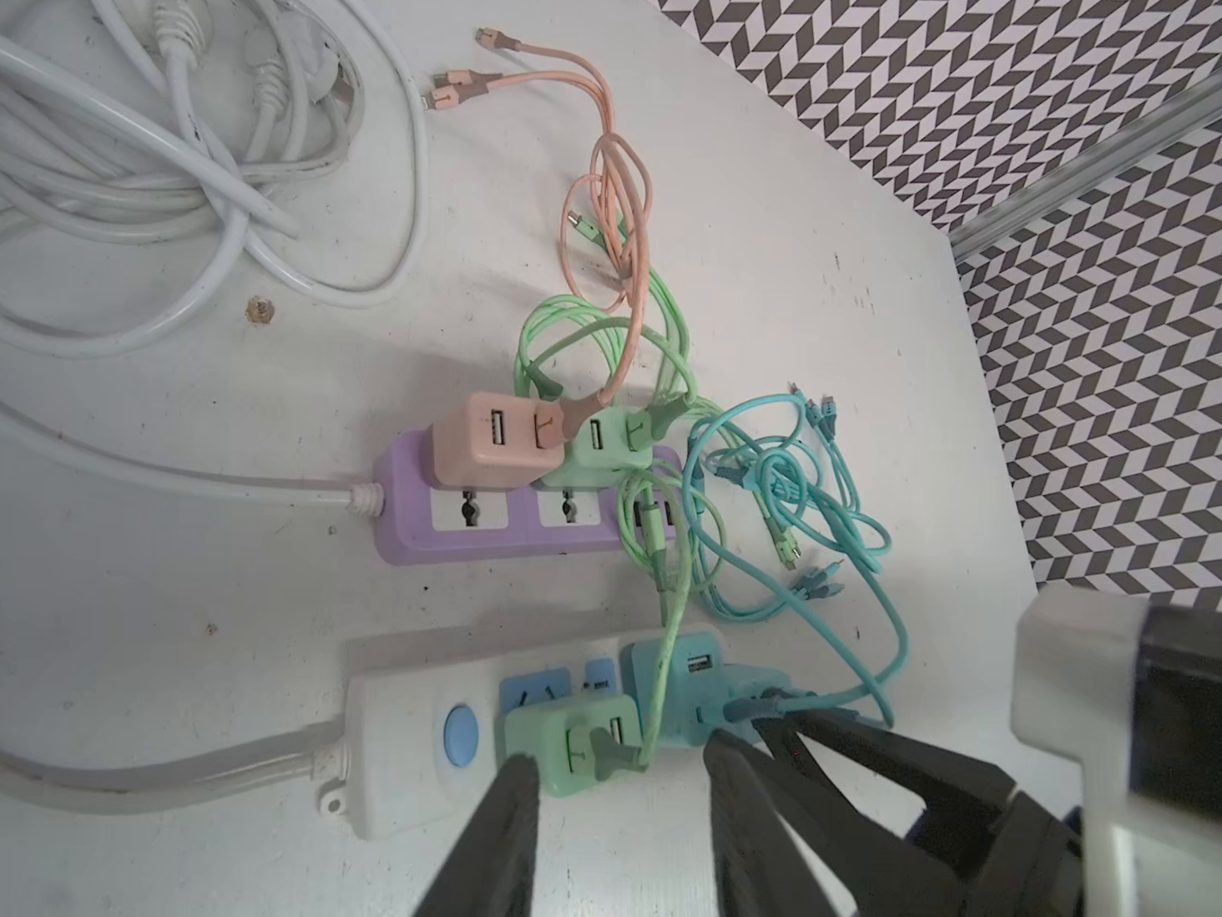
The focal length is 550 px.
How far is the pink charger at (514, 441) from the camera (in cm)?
21.5
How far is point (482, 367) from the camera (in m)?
0.299
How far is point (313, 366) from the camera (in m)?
0.248
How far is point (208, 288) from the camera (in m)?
0.201
